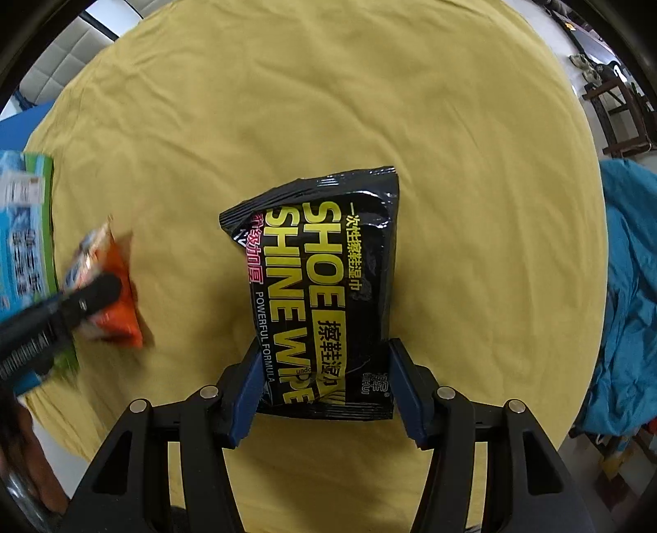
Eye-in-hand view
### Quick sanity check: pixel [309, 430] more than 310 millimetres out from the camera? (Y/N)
N

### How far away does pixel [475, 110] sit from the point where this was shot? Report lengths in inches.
3.6 inches

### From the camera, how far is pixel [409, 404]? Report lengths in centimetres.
7.2 centimetres

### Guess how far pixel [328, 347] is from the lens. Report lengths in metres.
0.094 metres

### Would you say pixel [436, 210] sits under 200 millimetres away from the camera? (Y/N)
Y

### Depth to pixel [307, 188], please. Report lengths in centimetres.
8.7 centimetres

